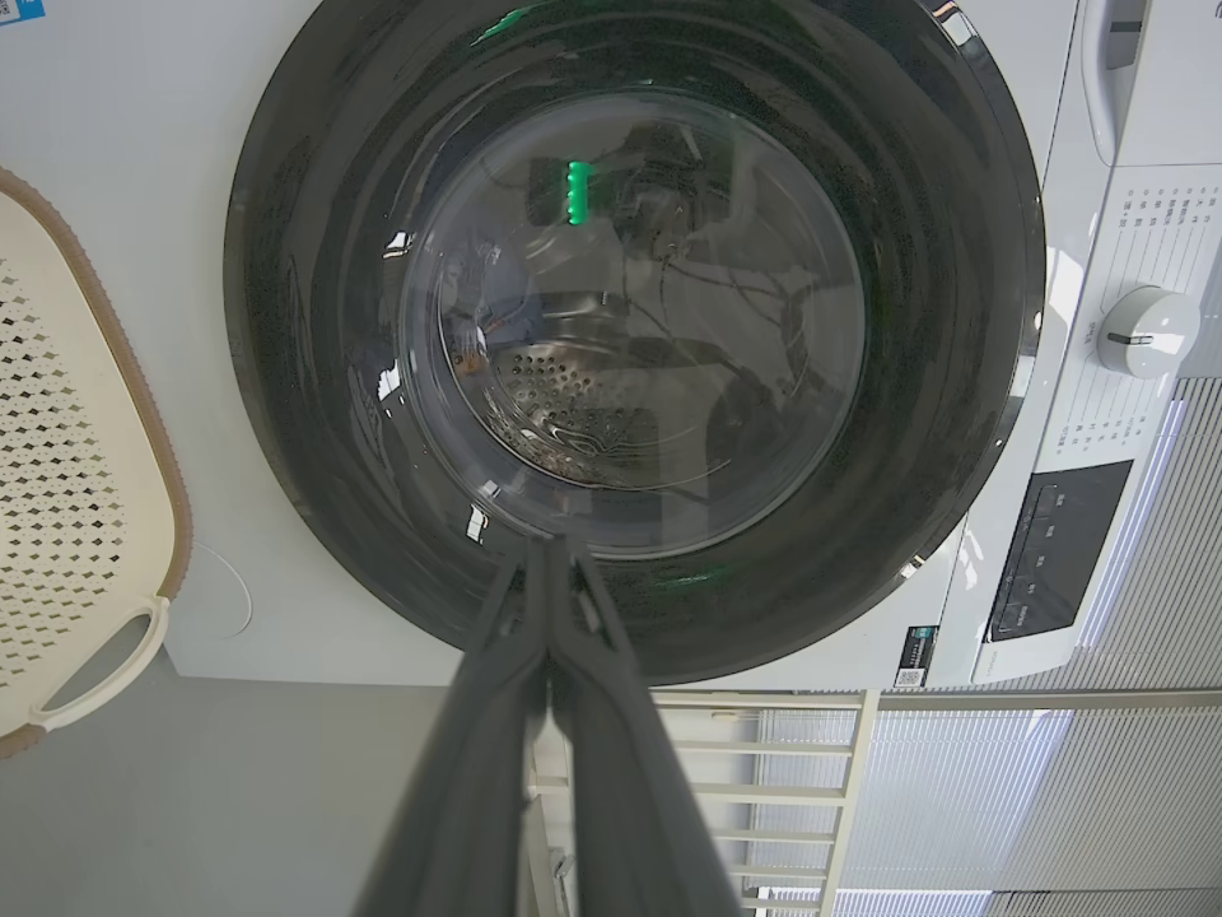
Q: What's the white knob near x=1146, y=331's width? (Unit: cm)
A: roughly 4.7 cm
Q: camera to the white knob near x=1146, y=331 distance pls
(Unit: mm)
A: roughly 320 mm
